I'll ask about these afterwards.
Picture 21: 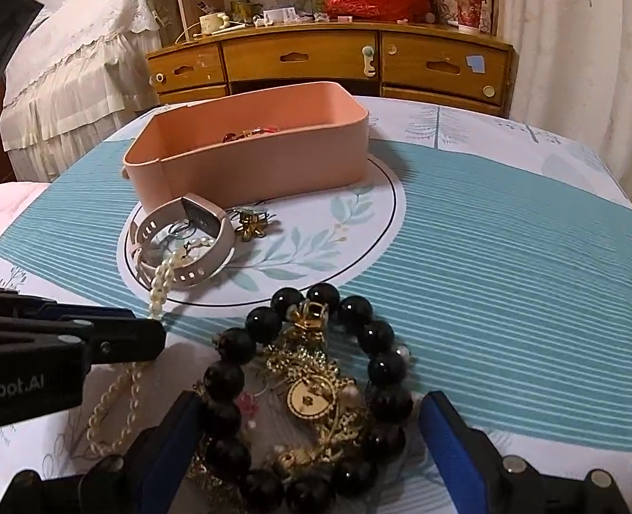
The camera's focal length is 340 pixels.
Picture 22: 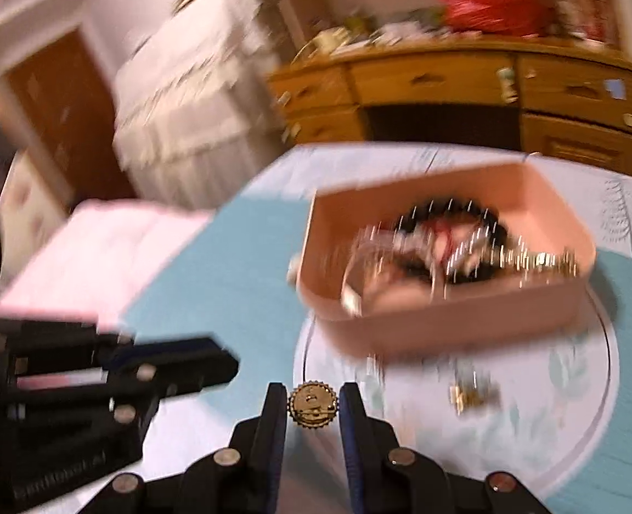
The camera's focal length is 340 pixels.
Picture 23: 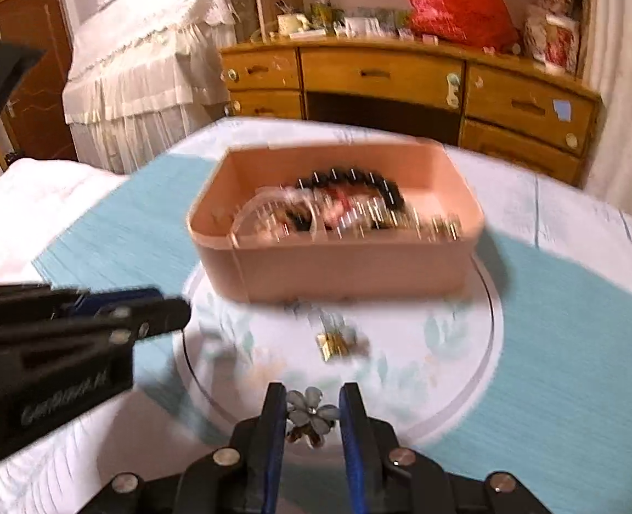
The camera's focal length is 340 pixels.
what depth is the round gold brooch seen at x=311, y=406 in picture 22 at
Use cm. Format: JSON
{"estimate_cm": 11.4}

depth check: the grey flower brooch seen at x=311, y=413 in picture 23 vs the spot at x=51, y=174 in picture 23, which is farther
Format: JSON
{"estimate": "spot at x=51, y=174 in picture 23"}

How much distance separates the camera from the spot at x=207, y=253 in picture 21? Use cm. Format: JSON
{"estimate_cm": 16.9}

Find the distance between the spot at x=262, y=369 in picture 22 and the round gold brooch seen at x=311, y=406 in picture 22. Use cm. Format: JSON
{"estimate_cm": 10.5}

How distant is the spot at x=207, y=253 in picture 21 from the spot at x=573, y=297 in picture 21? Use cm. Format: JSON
{"estimate_cm": 20.3}

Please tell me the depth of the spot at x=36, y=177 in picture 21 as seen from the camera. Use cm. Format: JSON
{"estimate_cm": 149.1}

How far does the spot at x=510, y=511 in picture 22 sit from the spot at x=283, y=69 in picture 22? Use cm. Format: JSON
{"estimate_cm": 126.3}

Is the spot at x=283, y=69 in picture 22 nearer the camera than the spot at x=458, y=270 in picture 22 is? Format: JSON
{"estimate": false}

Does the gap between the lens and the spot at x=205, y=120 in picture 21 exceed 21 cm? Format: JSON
{"estimate": true}

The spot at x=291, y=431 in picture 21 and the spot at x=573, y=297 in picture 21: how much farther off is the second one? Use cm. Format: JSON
{"estimate_cm": 3.5}

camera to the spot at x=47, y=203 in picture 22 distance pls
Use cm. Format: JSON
{"estimate_cm": 207.2}

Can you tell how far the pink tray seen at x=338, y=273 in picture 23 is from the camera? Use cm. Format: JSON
{"estimate_cm": 18.2}

